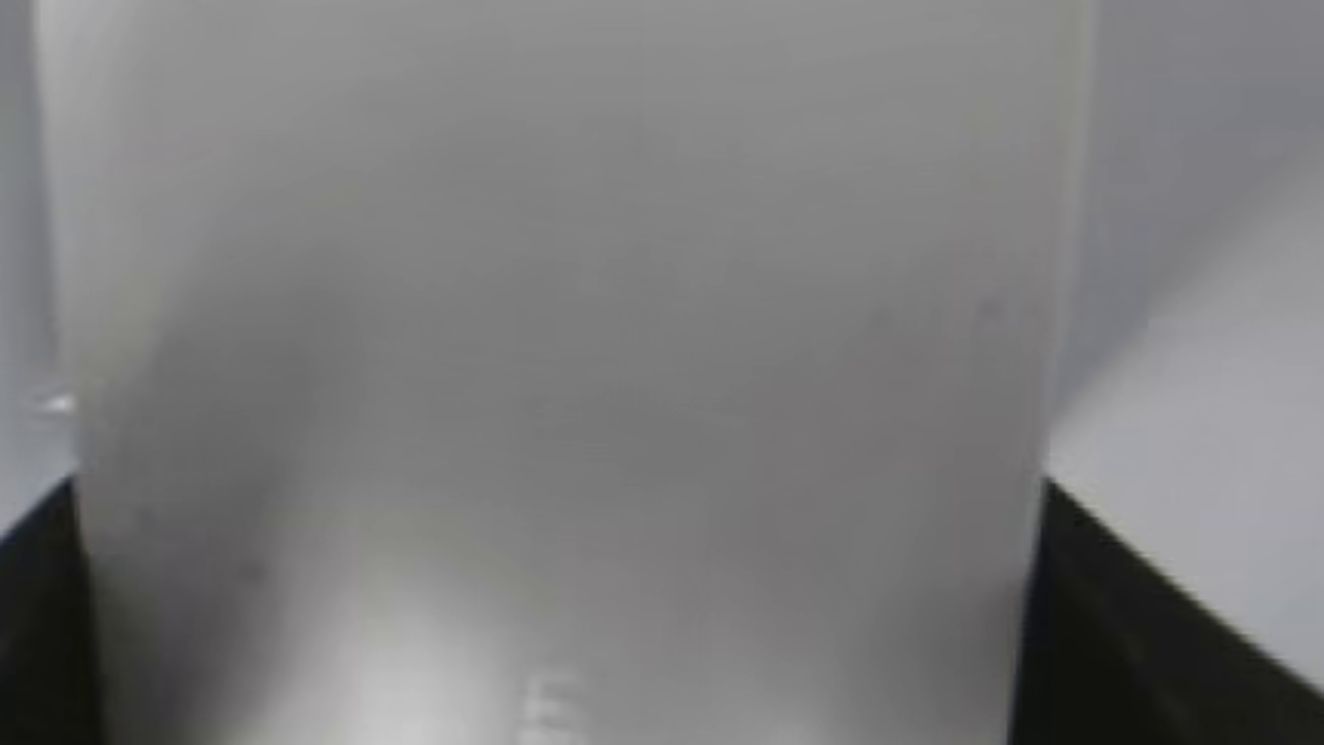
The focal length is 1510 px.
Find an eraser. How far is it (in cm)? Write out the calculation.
Position in the image: (558, 309)
Edges: (66, 386), (1048, 386)
Apparent size = 1048 - 66 = 982 px
Physical size ≈ 6.0 cm
Depth = focal length * physical size / apparent size = 1510 * 6.0 / 982 = 9.2 cm
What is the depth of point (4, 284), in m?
0.140
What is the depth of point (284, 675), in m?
0.095
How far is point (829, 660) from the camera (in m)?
0.095
